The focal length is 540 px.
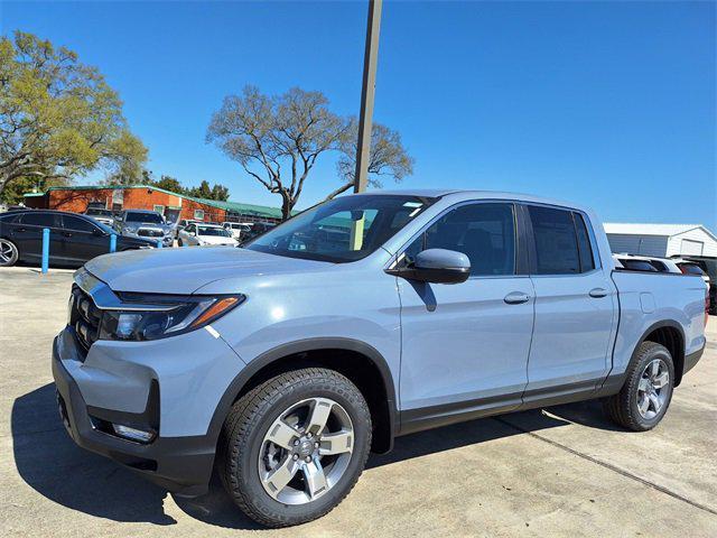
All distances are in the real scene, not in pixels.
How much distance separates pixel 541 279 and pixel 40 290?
8.77 metres

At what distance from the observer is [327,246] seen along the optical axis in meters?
3.35

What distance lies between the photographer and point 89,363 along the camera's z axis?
98.3 inches

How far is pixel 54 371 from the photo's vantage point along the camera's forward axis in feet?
9.36

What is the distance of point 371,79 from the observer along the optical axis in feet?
23.1

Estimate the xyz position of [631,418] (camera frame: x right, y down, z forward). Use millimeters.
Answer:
(2225, 1220, 4414)

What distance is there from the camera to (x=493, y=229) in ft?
11.7

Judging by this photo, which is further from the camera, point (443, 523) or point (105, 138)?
point (105, 138)

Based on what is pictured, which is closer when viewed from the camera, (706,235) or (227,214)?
(706,235)

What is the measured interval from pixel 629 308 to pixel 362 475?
2.37 metres

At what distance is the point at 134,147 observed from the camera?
163 feet

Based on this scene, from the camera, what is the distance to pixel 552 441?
423cm

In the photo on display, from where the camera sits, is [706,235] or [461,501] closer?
[461,501]

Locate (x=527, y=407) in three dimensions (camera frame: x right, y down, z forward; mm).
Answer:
(1115, 915, 3580)

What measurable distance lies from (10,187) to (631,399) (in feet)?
283

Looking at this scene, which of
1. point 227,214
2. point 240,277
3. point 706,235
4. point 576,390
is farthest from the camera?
point 227,214

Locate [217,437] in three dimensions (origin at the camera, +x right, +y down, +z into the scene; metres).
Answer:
(-0.64, 0.77, 2.46)

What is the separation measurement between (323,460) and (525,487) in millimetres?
1369

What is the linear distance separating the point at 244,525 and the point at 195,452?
60 centimetres

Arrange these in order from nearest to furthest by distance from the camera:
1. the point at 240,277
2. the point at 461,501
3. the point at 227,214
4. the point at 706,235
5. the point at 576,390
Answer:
the point at 240,277, the point at 461,501, the point at 576,390, the point at 706,235, the point at 227,214

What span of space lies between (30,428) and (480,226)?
328 centimetres

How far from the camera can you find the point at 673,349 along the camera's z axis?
4.77 m

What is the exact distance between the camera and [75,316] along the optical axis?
117 inches
